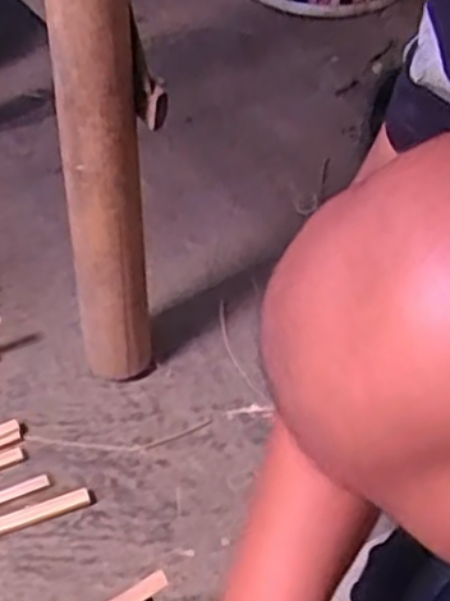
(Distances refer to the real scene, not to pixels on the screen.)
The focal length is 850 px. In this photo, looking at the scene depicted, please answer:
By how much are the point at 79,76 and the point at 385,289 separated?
0.374 m

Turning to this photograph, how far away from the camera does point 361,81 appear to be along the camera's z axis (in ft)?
3.811

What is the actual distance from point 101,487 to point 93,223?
0.216 metres

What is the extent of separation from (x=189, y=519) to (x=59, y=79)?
35.4 cm

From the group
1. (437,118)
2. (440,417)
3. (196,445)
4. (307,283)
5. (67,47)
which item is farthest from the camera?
(196,445)

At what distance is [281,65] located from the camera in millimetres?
1206

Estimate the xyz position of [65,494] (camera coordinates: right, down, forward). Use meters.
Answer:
(-0.128, 0.155, 0.688)

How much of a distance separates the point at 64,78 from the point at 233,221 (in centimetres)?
38.1

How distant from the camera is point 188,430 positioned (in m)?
0.743

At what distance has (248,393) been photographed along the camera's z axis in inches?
30.50

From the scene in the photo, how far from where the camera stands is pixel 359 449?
0.967 ft

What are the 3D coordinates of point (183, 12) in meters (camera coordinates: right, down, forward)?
(-0.064, -0.443, 1.282)

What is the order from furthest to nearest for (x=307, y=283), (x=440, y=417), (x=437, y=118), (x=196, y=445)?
(x=196, y=445) > (x=437, y=118) > (x=307, y=283) > (x=440, y=417)

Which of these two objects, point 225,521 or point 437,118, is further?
point 225,521

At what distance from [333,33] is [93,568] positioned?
89.4 centimetres

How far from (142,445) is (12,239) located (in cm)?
29.8

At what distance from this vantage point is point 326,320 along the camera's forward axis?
283mm

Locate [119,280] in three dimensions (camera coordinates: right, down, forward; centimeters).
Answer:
(-8.6, -1.6, 68.9)

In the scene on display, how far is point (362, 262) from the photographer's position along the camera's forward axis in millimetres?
271

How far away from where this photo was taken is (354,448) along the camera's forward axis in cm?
29.6

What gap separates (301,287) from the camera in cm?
29.6

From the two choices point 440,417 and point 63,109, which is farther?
point 63,109
